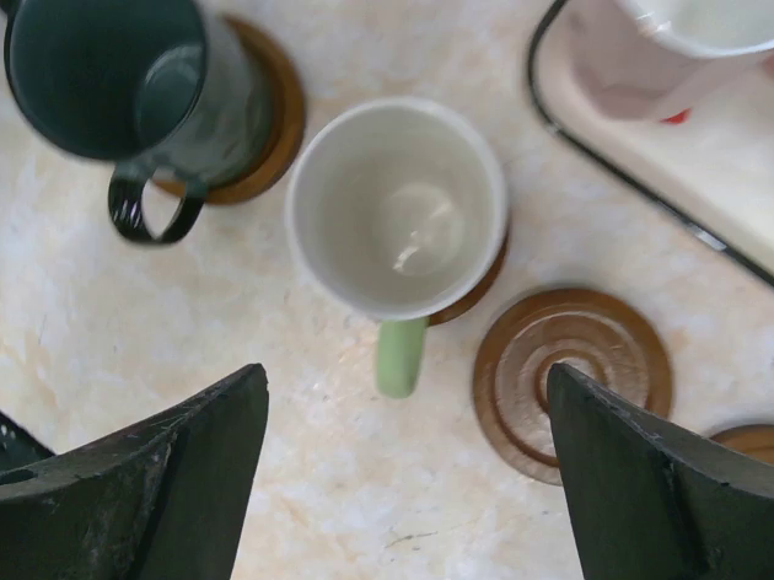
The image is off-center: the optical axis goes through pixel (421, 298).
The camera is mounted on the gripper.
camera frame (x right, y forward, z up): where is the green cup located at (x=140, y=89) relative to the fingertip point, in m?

[-0.152, 0.144, 0.137]

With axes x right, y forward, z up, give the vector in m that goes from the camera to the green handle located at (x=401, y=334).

[-0.008, 0.211, -0.014]

